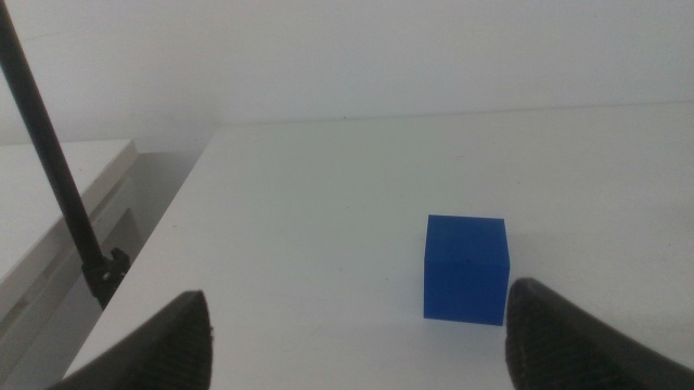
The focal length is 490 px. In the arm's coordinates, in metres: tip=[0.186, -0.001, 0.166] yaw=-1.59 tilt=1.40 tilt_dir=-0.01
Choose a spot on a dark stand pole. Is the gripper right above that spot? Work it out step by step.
Dark stand pole: pixel (59, 185)
Where the gripper would land: below the picture
Offset right in the picture ~ -0.254 m
Offset up in the picture ~ 0.280 m
Picture right, in the arm's axes = (cos(yaw), sin(yaw)) = (cos(-1.59), sin(-1.59)) = (-0.019, -1.000)
Picture up, in the arm's axes = (-sin(yaw), cos(yaw)) = (1.000, -0.019)
Move = offset right * picture right + offset up * picture up = -0.254 * (-0.019, -1.000) + 0.280 * (1.000, -0.019) = (0.285, 0.249) m
Goal = tip + move = (0.186, -0.001) + (0.285, 0.249) = (0.471, 0.248) m
Length of the move = sqrt(0.285**2 + 0.249**2) = 0.378 m
Lined up (within 0.02 m)? 0.378 >= 0.02, so no
